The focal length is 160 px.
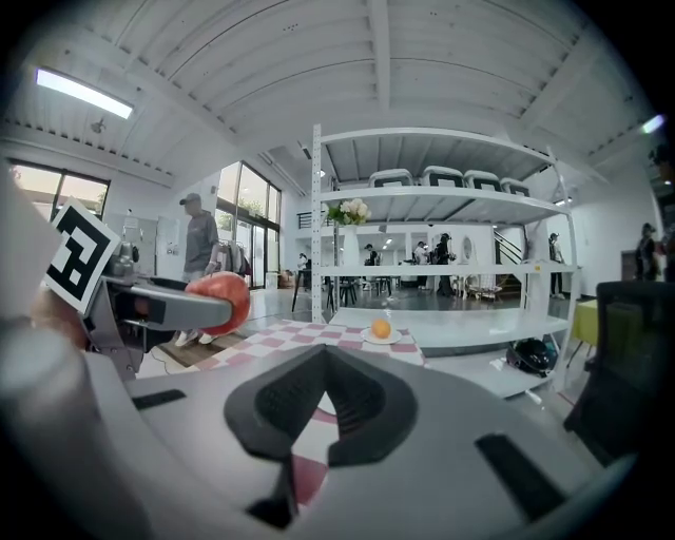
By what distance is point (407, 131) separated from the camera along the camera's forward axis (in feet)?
2.41

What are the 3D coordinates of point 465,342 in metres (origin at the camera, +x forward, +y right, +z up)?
(0.688, 0.728, -0.407)

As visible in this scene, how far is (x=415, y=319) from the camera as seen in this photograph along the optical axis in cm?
109.6

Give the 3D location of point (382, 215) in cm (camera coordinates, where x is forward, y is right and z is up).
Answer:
(120.4, 38.5, 42.2)

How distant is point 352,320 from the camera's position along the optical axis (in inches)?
41.55

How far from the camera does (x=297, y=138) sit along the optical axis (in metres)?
1.53

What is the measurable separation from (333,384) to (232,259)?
415.7 cm

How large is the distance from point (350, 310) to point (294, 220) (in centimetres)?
513.3

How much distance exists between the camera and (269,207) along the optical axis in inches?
205.05

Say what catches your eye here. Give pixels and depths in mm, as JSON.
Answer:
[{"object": "apple", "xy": [237, 290], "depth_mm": 161}]

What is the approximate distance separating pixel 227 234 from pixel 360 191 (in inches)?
163.10

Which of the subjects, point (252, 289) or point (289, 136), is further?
point (252, 289)

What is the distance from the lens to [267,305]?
3056mm

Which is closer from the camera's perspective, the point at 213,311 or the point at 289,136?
the point at 213,311

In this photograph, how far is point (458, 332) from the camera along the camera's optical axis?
0.79 metres

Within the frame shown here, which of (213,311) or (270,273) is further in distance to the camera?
(270,273)

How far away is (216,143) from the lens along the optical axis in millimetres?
1451

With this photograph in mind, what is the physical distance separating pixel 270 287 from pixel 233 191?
3.16 m
